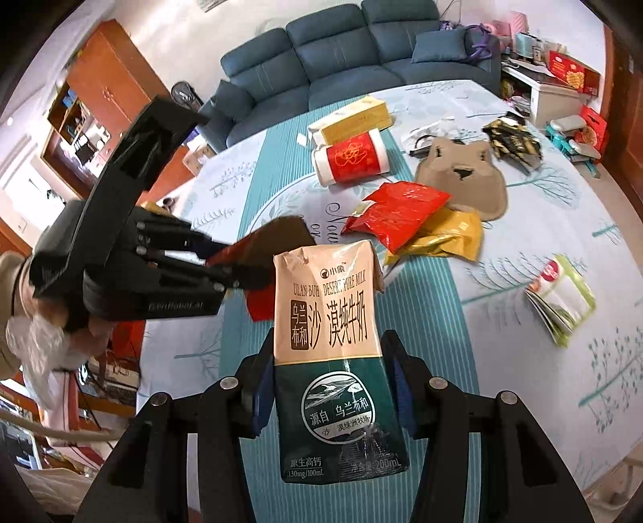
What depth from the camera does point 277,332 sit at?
10.2cm

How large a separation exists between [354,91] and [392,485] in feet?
5.077

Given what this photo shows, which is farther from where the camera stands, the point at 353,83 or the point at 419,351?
the point at 353,83

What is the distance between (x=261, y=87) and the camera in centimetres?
140.9

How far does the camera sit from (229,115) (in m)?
1.327

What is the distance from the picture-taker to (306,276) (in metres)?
0.110

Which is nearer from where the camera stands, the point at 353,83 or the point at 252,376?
the point at 252,376

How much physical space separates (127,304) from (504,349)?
0.228 meters

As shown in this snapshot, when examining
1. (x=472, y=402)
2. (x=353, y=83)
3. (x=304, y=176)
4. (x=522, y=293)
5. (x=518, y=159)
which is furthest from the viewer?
(x=353, y=83)

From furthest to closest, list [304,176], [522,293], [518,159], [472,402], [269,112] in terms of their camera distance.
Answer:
[269,112]
[304,176]
[518,159]
[522,293]
[472,402]

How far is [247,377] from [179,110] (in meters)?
0.107

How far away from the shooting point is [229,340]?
0.227m

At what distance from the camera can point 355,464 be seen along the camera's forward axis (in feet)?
0.234

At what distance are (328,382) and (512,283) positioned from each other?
0.168m

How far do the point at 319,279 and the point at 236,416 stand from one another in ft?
0.218

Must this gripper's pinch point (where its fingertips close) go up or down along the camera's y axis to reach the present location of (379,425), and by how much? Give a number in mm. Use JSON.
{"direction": "down", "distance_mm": 19}

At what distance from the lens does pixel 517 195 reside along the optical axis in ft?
0.640

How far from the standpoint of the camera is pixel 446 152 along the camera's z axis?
0.197 metres

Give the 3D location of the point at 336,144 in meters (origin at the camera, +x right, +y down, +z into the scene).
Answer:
(0.004, -0.141, 0.239)

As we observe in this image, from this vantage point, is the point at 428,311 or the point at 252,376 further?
the point at 428,311

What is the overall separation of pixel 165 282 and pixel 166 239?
2.62 inches

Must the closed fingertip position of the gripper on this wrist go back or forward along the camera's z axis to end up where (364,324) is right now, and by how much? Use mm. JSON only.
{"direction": "back", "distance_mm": 34}

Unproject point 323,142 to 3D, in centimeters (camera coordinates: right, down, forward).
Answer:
(-1.3, -18.0, 29.7)

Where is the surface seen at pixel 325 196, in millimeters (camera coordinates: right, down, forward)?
(-10, -92, 277)

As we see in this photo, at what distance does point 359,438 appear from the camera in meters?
0.077

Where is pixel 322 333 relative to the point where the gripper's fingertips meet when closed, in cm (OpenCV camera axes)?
(-0.6, -1.3, -2.9)

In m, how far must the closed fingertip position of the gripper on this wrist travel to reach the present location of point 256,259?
0.082
